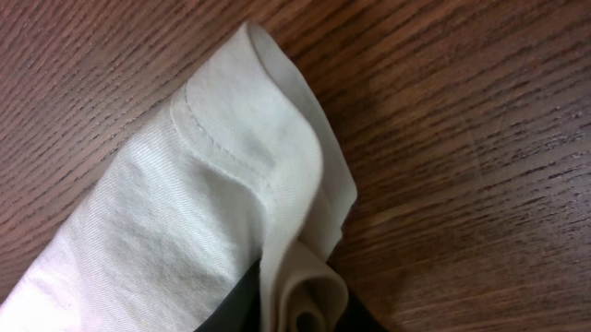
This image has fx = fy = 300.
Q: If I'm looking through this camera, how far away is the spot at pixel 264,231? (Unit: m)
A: 0.089 m
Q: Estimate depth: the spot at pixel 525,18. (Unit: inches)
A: 2.4 in
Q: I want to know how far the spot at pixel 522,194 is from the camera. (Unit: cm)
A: 7.4 cm
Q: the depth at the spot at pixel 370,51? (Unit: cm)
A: 7.1 cm
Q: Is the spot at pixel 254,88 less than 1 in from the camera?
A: no
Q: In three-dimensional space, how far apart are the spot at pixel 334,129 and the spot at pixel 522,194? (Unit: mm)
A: 49 mm
